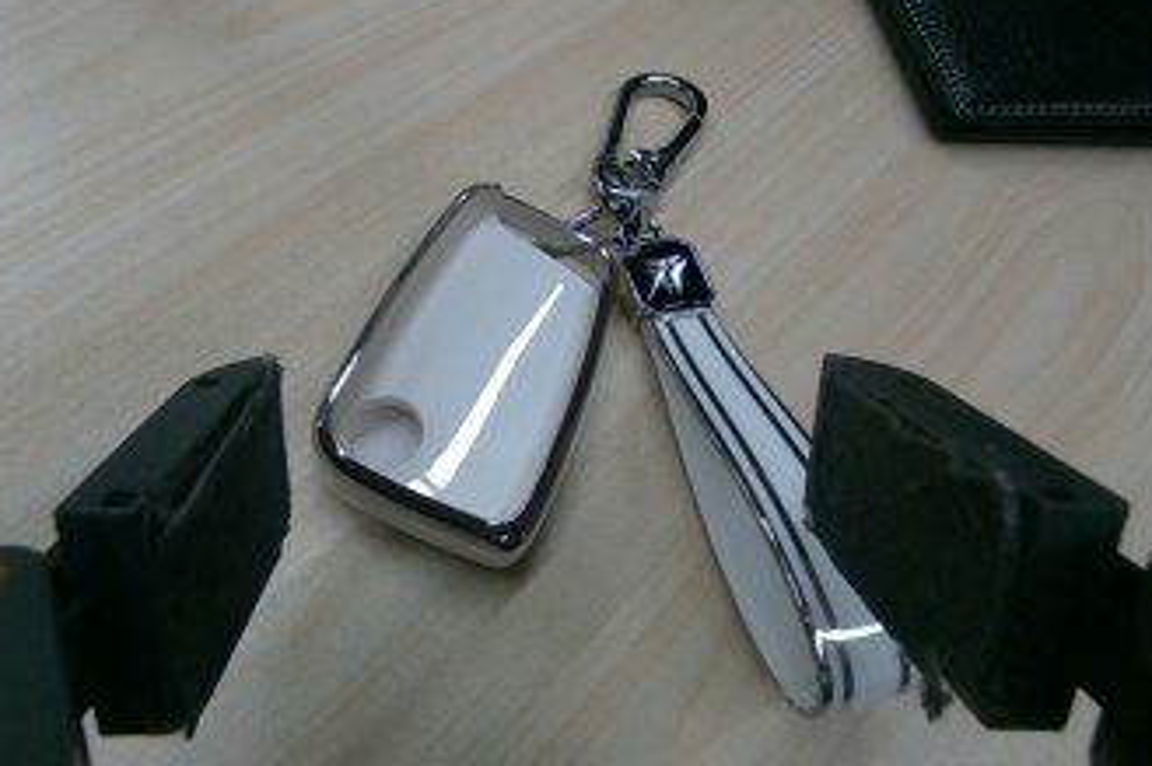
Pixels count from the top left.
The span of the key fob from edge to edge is 0.039 meters.
